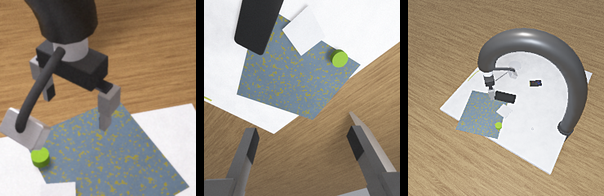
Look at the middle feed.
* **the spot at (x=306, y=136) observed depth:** 165cm
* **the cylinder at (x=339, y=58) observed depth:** 29cm
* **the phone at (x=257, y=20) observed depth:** 24cm
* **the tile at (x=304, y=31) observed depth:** 26cm
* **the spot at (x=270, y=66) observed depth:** 32cm
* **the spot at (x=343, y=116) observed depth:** 143cm
